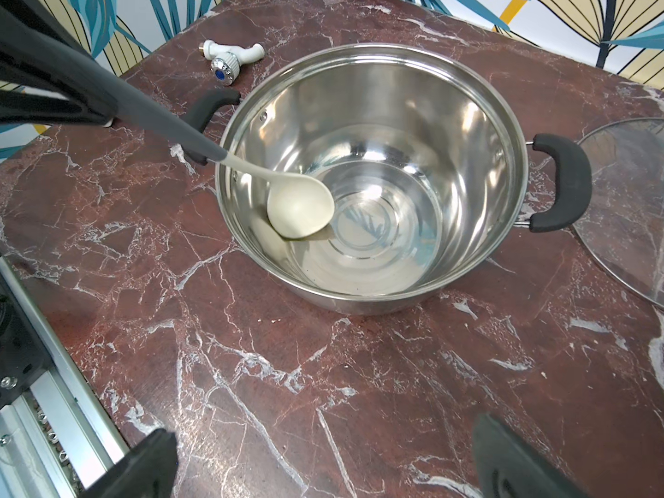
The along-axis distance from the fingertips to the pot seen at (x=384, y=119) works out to 32cm.
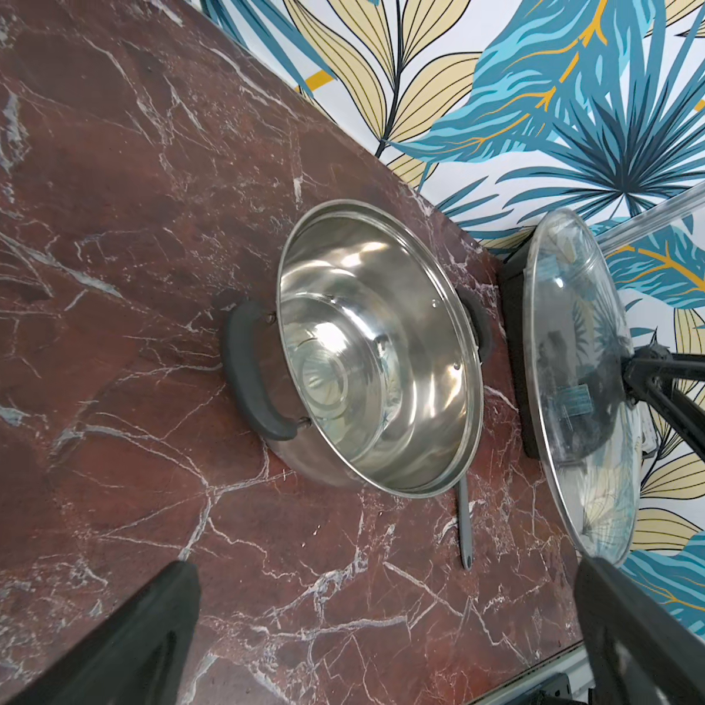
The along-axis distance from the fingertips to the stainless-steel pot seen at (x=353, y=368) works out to 35cm.
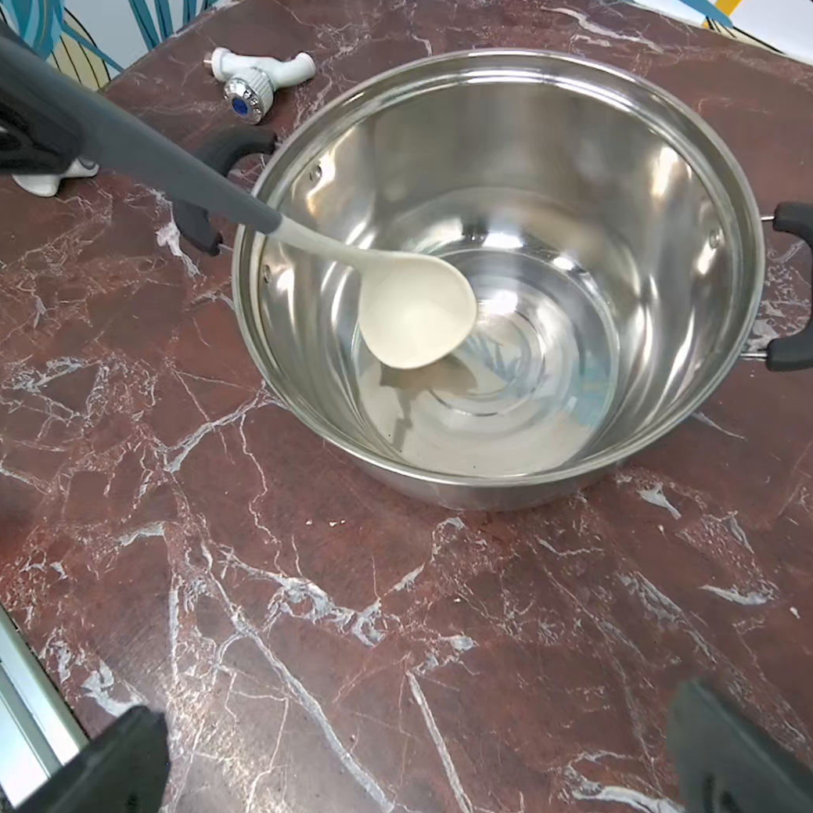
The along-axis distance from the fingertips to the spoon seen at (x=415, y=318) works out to 25cm.
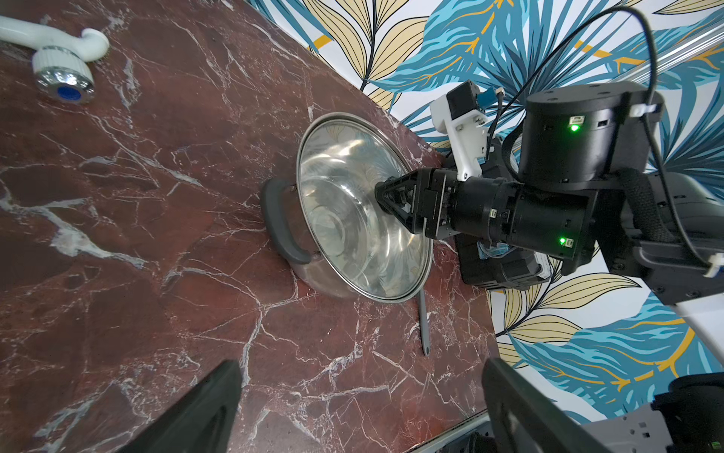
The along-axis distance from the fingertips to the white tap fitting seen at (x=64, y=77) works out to 20cm.
